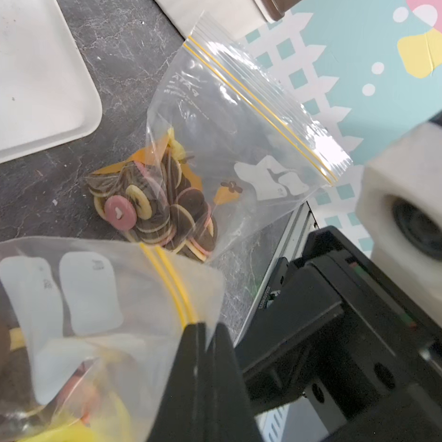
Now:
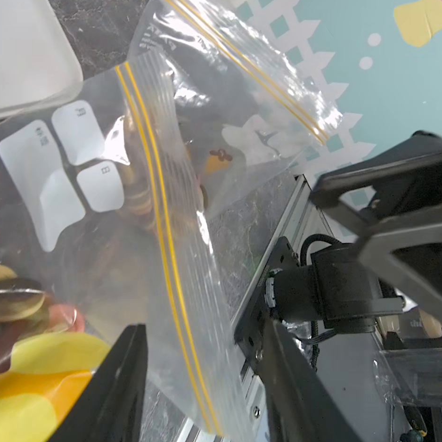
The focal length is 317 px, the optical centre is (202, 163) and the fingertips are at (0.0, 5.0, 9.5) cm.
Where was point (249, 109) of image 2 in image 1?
[264, 150]
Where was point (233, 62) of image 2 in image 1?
[252, 109]
